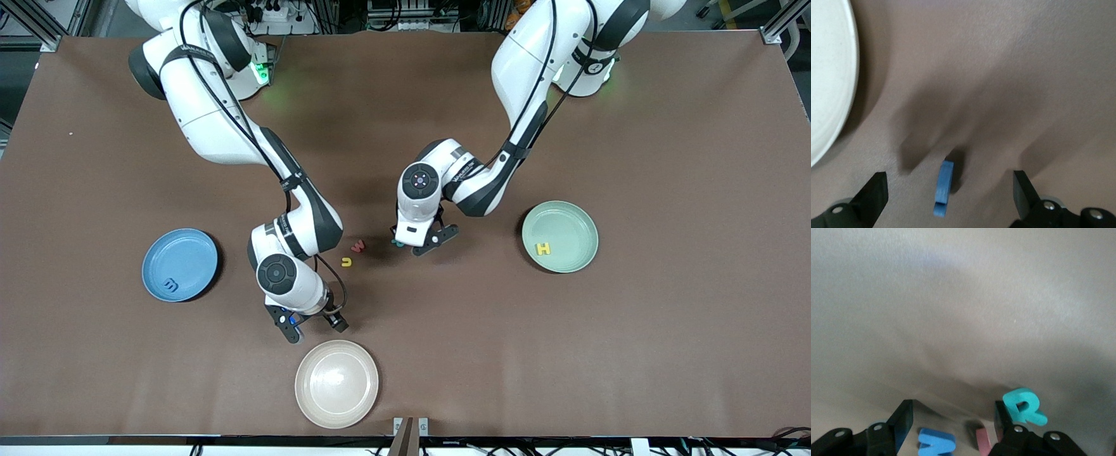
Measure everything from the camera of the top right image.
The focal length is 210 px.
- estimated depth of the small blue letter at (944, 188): 14cm
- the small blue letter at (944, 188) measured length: 4cm
